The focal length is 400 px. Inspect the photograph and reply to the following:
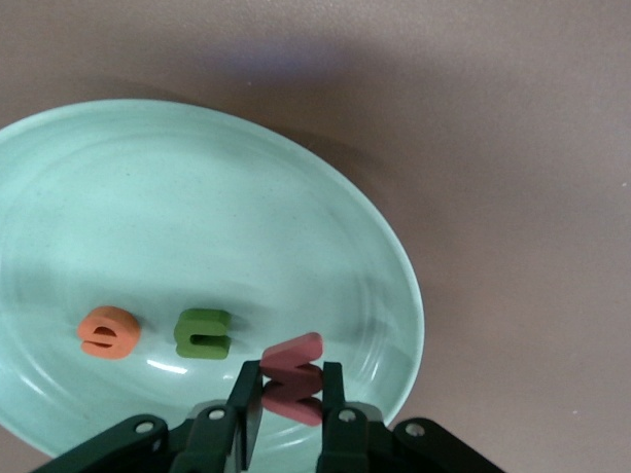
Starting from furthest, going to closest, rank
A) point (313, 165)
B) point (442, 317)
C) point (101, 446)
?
point (442, 317) > point (313, 165) > point (101, 446)

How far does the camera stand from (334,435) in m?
0.11

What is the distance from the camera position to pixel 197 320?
0.577 feet

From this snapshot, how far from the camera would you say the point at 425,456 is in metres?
0.10

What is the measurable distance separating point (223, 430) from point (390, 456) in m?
0.05

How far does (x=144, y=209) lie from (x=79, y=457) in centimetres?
9.0

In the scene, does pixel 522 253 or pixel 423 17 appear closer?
pixel 423 17

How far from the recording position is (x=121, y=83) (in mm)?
143

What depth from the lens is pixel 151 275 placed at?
173 millimetres

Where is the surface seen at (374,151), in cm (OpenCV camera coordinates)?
(2.3, -3.3, 15.3)

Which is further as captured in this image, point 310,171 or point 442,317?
point 442,317

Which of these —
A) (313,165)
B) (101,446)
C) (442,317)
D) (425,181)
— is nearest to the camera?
(101,446)

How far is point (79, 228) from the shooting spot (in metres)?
0.16

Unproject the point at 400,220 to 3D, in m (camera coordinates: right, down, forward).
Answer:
(0.036, -0.007, 0.166)

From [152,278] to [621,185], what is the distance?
0.20m

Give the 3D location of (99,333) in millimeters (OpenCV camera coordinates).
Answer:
(-97, 44, 178)

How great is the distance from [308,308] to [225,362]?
0.05 m

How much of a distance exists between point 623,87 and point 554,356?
12.8 cm

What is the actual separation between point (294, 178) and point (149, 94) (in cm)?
6.1

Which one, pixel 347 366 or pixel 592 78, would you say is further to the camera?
pixel 347 366

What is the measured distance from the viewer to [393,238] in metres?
0.14

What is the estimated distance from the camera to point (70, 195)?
0.507ft

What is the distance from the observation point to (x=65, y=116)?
12.1cm
